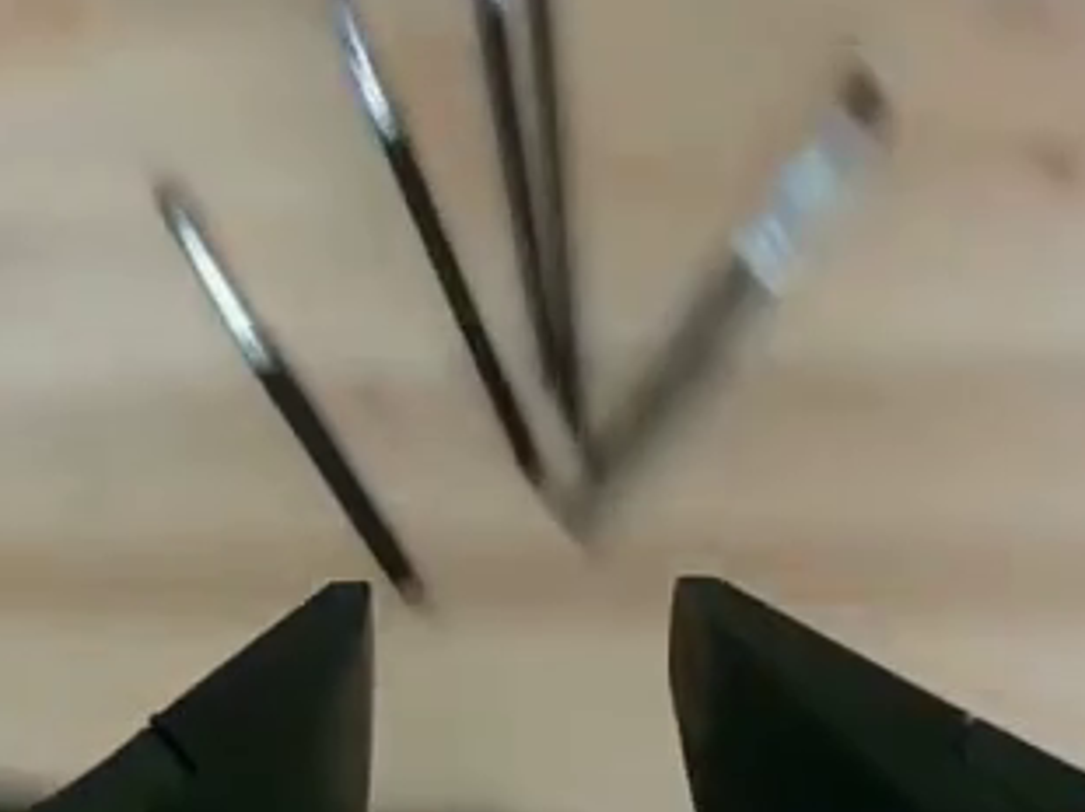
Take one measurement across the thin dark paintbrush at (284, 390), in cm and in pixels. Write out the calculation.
True size ≈ 14.3 cm
Opposite edges: (158, 183), (416, 604)
Size in pixels = sqrt((416 - 158)^2 + (604 - 183)^2) = 494 px
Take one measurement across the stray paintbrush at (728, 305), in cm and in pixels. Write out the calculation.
True size ≈ 13.5 cm
Opposite edges: (571, 529), (879, 91)
Size in pixels = sqrt((879 - 571)^2 + (529 - 91)^2) = 535 px
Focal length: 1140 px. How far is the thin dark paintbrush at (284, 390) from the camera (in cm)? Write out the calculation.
Distance = focal length * true size / size in pixels = 1140 * 14.3 / 494 = 33.0 cm
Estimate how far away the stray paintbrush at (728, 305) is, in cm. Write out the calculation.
Distance = focal length * true size / size in pixels = 1140 * 13.5 / 535 = 28.8 cm
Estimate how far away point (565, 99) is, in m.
0.289
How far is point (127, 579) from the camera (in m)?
0.365
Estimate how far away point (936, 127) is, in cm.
26.6
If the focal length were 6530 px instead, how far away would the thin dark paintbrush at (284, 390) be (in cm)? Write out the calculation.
Distance = focal length * true size / size in pixels = 6530 * 14.3 / 494 = 189.0 cm
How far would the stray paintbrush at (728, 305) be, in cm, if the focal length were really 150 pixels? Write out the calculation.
Distance = focal length * true size / size in pixels = 150 * 13.5 / 535 = 3.8 cm
